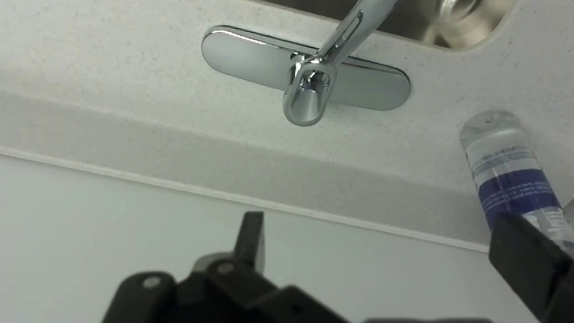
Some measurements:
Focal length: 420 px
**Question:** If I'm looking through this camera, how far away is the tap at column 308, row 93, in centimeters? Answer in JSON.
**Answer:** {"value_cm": 41.8}

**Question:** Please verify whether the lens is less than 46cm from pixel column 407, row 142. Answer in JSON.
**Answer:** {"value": false}

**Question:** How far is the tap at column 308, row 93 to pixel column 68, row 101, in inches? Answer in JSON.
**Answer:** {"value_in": 13.9}

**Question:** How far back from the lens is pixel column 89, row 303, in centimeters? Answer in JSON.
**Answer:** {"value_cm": 41.0}

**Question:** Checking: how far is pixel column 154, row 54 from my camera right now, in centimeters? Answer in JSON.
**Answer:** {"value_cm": 51.9}

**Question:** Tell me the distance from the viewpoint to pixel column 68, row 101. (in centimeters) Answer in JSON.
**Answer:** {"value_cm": 57.5}

